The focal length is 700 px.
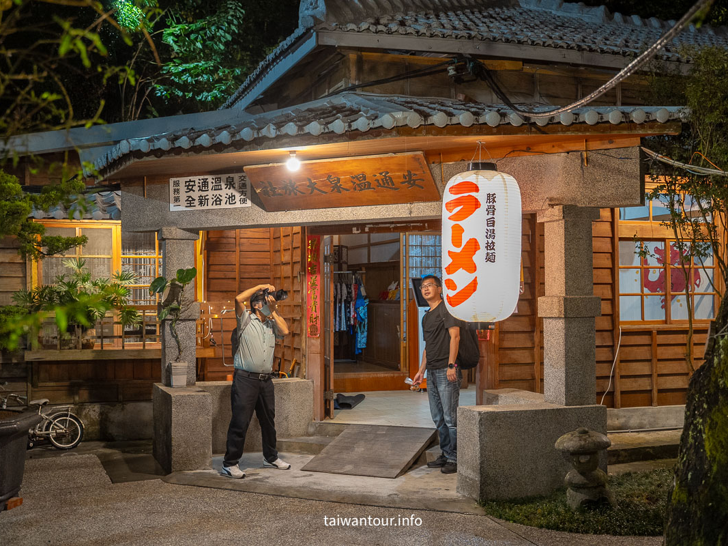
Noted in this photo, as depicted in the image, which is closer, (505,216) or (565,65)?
(505,216)

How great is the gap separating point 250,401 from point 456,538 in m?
3.24

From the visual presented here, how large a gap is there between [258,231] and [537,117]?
740 centimetres

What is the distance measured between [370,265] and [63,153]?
6.72m

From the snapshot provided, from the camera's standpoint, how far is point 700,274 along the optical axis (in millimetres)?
10602

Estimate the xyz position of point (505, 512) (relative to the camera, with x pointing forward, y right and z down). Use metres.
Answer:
(6.65, 1.34, 2.28)

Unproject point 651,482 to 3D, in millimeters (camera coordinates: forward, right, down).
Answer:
(7684, 3169, 2307)

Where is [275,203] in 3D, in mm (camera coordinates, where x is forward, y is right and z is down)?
(8795, -1103, -877)

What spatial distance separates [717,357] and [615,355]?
610 cm

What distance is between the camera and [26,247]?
938 centimetres

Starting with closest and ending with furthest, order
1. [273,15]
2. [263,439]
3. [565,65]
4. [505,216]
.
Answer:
[505,216], [263,439], [565,65], [273,15]

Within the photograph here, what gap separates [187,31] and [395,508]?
19.5 meters

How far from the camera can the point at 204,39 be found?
2242 cm

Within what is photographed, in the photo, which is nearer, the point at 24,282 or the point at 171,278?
the point at 171,278

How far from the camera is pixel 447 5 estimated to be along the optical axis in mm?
11976

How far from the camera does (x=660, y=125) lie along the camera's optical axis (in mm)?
7240

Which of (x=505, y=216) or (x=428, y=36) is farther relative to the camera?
(x=428, y=36)

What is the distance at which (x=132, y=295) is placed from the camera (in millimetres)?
12042

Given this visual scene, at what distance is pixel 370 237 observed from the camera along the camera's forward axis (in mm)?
15664

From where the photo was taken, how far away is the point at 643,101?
10986mm

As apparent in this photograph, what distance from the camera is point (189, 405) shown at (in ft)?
27.7

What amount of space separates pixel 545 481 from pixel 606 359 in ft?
11.2

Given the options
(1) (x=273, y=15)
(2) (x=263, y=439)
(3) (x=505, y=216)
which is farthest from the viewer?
(1) (x=273, y=15)
